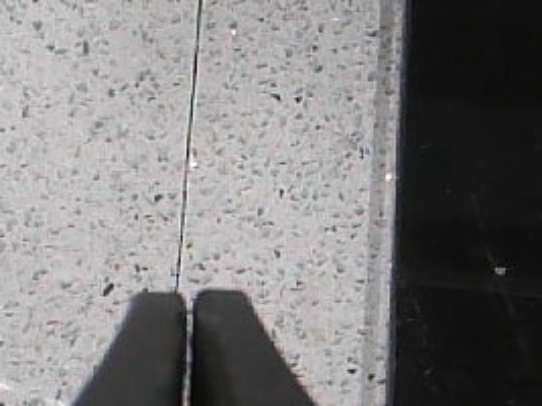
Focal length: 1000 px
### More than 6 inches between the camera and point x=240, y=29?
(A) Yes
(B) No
(A) Yes

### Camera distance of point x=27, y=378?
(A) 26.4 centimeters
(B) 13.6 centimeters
(A) 26.4 centimeters

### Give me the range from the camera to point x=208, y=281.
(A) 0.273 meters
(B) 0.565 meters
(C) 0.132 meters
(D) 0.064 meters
(A) 0.273 meters

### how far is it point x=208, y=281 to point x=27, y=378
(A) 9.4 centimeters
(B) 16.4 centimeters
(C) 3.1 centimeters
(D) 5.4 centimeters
(D) 5.4 centimeters

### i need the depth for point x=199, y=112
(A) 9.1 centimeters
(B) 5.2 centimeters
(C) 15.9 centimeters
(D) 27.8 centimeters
(D) 27.8 centimeters

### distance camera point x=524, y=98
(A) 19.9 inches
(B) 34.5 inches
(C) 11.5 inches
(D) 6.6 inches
(C) 11.5 inches

